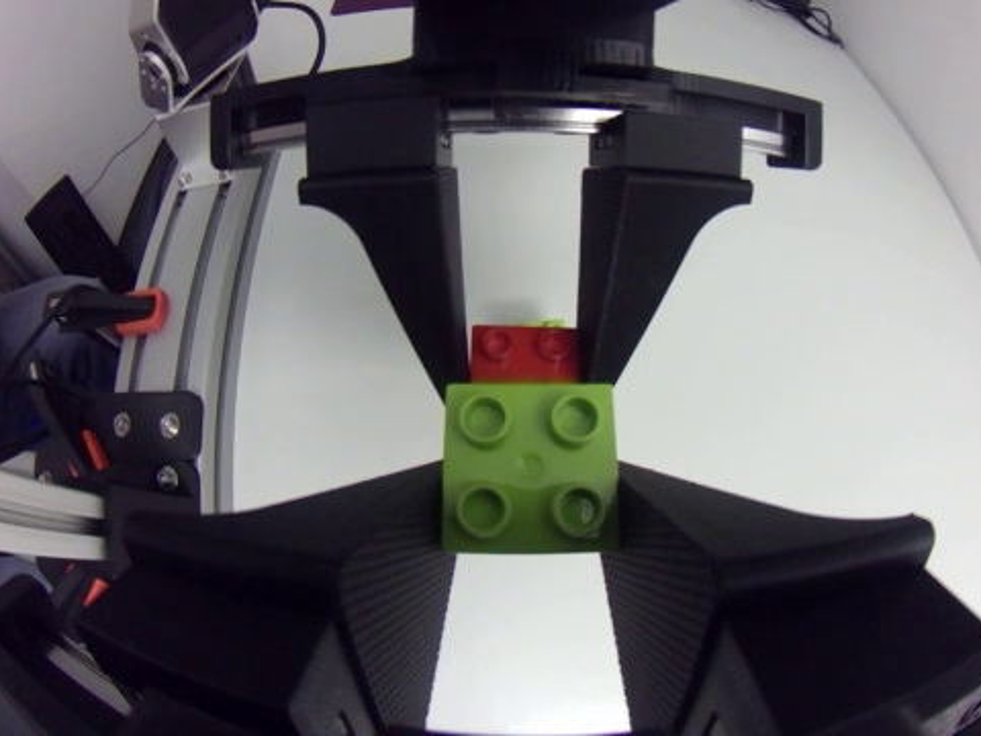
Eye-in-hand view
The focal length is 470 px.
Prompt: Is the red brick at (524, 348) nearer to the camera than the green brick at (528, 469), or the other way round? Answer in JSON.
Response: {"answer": "green brick"}

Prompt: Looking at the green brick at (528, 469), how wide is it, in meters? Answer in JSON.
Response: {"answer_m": 0.032}

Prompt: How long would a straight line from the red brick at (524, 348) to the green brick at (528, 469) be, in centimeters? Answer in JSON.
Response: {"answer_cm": 5.5}

